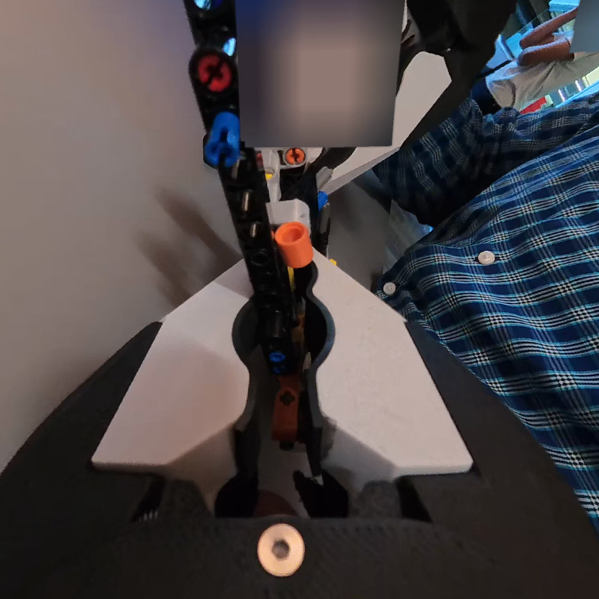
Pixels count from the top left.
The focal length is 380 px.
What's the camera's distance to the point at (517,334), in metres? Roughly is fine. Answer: about 0.22 m
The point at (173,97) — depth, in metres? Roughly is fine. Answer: about 0.23 m
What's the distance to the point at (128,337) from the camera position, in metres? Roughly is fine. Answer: about 0.15 m
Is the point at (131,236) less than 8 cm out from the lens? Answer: nope
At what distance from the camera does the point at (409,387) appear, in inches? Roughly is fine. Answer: about 3 in
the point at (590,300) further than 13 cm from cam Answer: yep
